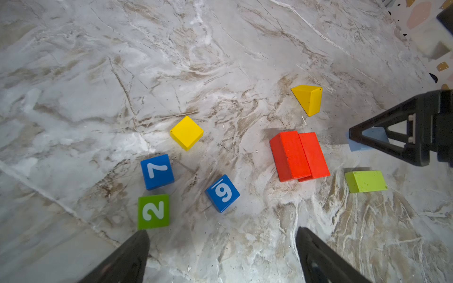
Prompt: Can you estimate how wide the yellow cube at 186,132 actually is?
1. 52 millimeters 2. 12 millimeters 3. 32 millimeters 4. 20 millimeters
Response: 3

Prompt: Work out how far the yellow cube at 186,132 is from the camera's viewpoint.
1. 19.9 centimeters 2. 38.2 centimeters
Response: 1

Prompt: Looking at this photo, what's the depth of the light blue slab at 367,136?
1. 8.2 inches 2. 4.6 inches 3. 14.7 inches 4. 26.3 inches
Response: 1

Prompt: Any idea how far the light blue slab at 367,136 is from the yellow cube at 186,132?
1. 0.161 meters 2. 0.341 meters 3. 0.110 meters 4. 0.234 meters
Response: 4

